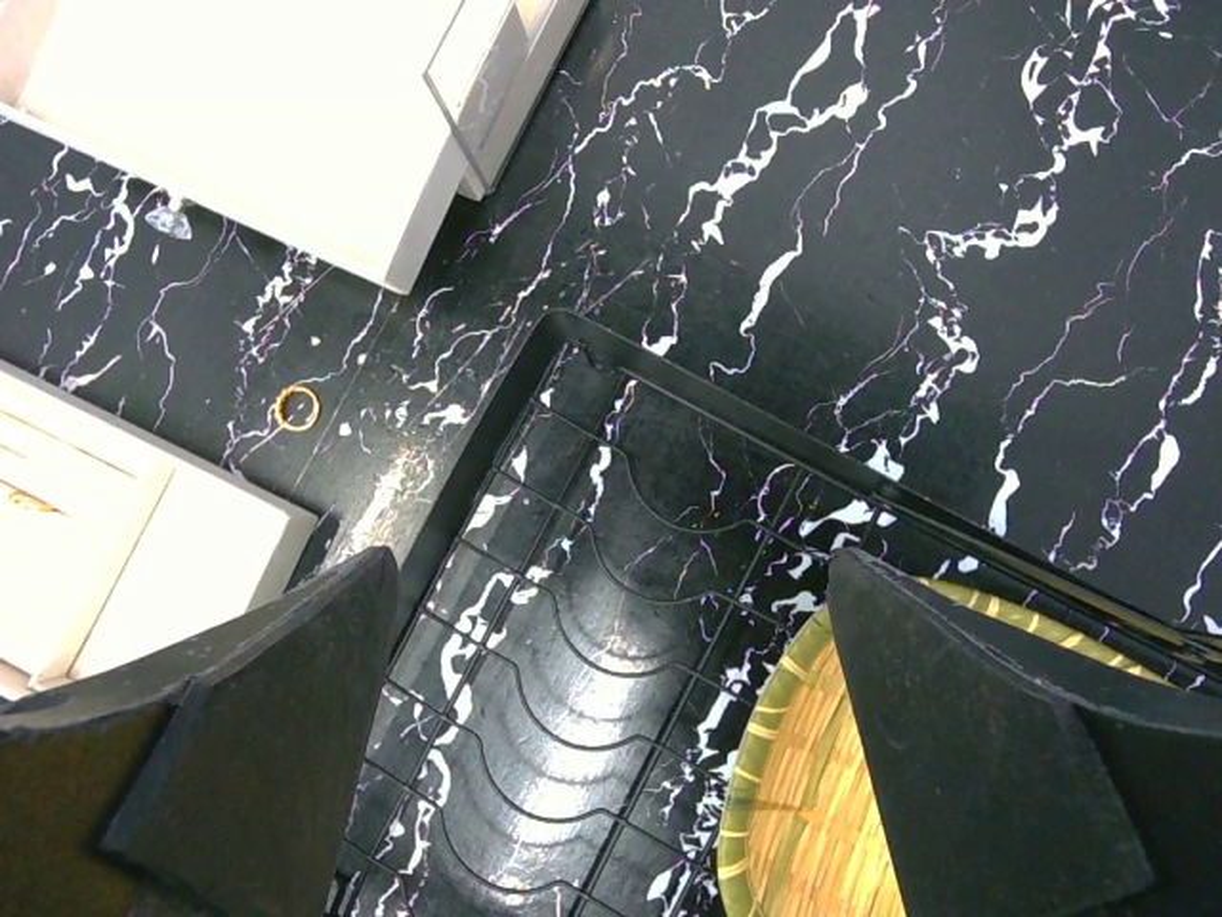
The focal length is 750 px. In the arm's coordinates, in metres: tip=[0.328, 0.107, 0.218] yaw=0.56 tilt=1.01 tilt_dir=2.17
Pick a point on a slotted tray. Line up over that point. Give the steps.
Slotted tray: at (617, 564)
Where the gripper would land: (649, 568)
Gap right in the picture ≈ -0.014 m
Gap up in the picture ≈ 0.002 m
Picture right, in the arm's axes = (cos(yaw), sin(yaw)) = (cos(0.56), sin(0.56)) = (0.847, 0.531)
Picture up, in the arm's axes = (-sin(yaw), cos(yaw)) = (-0.531, 0.847)
Move = gap right · picture right + gap up · picture up = -0.014 · (0.847, 0.531) + 0.002 · (-0.531, 0.847) = (-0.013, -0.006) m
Goal = tip + move = (0.328, 0.107) + (-0.013, -0.006) = (0.315, 0.101) m
Length of the move = √((-0.013)² + (-0.006)²) = 0.014 m
Lined up before moving (within 0.02 m)? 0.014 < 0.02, so yes
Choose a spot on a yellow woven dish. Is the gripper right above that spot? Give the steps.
Yellow woven dish: at (804, 851)
Where the gripper would land: (649, 568)
Gap right in the picture ≈ 0.062 m
Gap up in the picture ≈ -0.113 m
Picture right, in the arm's axes = (cos(yaw), sin(yaw)) = (cos(0.56), sin(0.56)) = (0.847, 0.531)
Picture up, in the arm's axes = (-sin(yaw), cos(yaw)) = (-0.531, 0.847)
Move = gap right · picture right + gap up · picture up = 0.062 · (0.847, 0.531) + (-0.113) · (-0.531, 0.847) = (0.113, -0.063) m
Goal = tip + move = (0.328, 0.107) + (0.113, -0.063) = (0.441, 0.044) m
Length of the move = √(0.113² + (-0.063)²) = 0.129 m
Lined up (within 0.02 m)? 0.129 ≥ 0.02, so no
